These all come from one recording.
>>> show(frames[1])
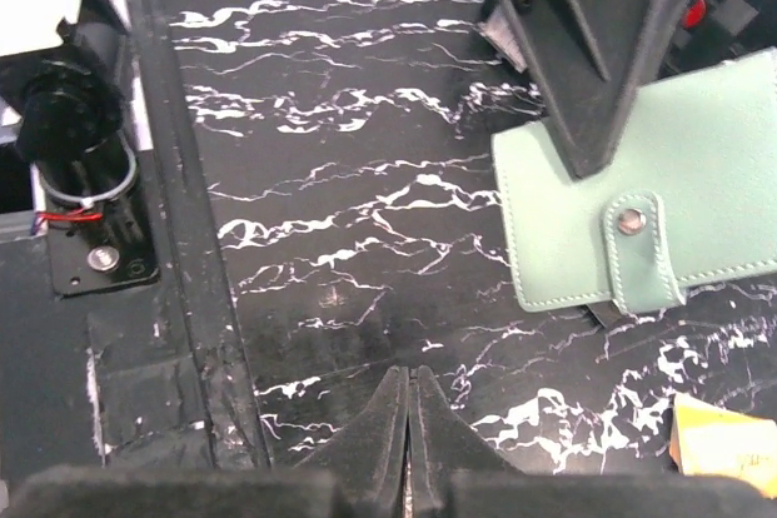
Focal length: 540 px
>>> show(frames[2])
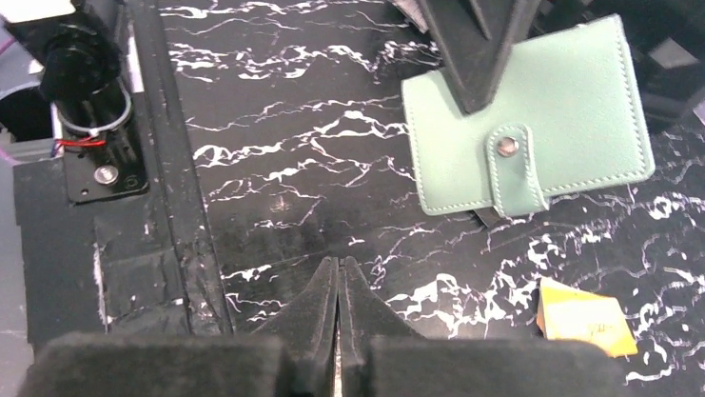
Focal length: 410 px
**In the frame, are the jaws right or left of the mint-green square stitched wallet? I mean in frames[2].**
left

